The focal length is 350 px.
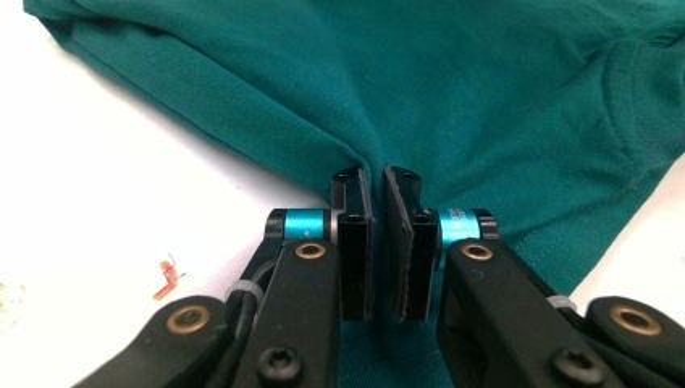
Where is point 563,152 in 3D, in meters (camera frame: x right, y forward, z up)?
(0.096, 0.152, 0.018)

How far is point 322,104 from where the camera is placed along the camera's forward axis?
13.3 centimetres

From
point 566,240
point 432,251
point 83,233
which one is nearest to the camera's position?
point 432,251

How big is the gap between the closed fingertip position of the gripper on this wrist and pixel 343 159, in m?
0.025

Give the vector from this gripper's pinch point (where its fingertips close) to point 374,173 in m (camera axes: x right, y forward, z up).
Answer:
(0.002, 0.013, 0.015)

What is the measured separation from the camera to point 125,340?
0.093 metres

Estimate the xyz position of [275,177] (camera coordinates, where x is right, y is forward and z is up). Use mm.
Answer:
(-23, 119, 6)

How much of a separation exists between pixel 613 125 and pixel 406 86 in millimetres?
95

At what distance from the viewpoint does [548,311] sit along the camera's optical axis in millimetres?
58

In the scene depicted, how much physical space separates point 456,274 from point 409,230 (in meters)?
0.016

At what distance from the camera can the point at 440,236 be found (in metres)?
0.087

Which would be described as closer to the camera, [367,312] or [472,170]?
[367,312]

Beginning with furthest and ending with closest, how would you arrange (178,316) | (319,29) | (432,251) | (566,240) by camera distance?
1. (319,29)
2. (566,240)
3. (432,251)
4. (178,316)

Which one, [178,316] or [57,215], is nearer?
[178,316]

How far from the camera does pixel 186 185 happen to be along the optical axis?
0.121 m

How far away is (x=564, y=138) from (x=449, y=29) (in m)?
0.077

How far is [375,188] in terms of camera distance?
124 millimetres

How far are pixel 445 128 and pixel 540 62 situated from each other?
72 millimetres

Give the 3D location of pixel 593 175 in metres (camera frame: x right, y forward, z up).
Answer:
(0.108, 0.150, 0.008)

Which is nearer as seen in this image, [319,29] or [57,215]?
[57,215]

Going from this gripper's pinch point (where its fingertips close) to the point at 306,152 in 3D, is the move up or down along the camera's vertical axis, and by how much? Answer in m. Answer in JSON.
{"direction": "up", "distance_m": 0.022}

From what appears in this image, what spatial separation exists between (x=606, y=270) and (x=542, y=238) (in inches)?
1.53

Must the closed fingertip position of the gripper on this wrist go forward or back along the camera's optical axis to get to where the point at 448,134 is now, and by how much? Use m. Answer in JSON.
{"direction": "forward", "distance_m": 0.038}

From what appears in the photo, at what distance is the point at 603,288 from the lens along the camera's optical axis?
139 mm

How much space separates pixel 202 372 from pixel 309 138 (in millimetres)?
87

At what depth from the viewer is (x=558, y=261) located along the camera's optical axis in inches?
4.97

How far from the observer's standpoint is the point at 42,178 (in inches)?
4.53
